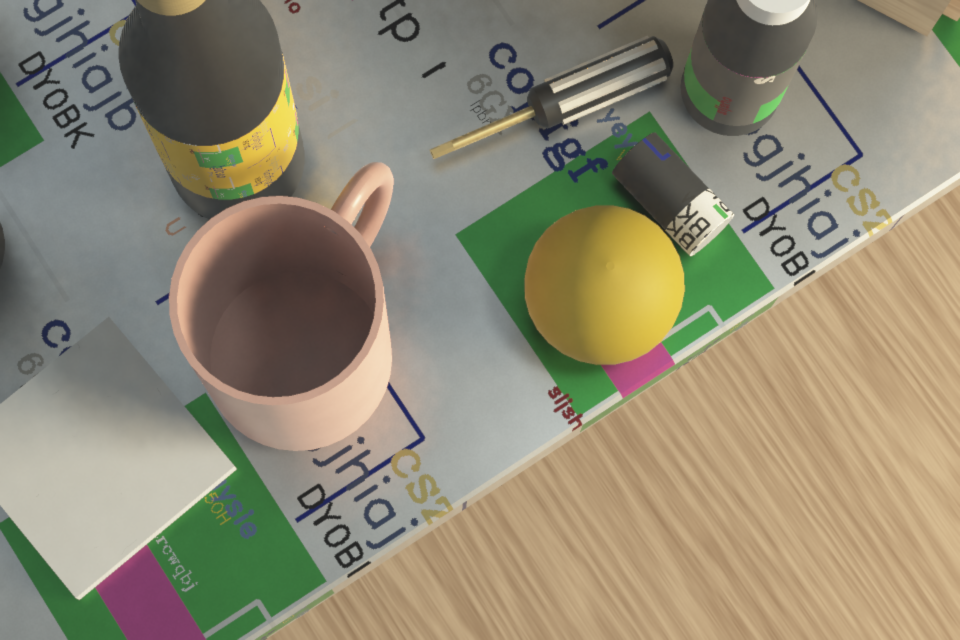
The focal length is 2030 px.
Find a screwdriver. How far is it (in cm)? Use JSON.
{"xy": [583, 89], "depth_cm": 88.0}
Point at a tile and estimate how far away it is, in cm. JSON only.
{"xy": [100, 458], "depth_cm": 85.3}
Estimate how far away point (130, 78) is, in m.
0.747
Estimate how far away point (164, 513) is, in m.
0.849
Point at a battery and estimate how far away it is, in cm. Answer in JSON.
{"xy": [672, 193], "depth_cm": 86.5}
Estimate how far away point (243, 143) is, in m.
0.782
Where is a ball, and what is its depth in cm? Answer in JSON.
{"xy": [604, 285], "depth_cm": 81.4}
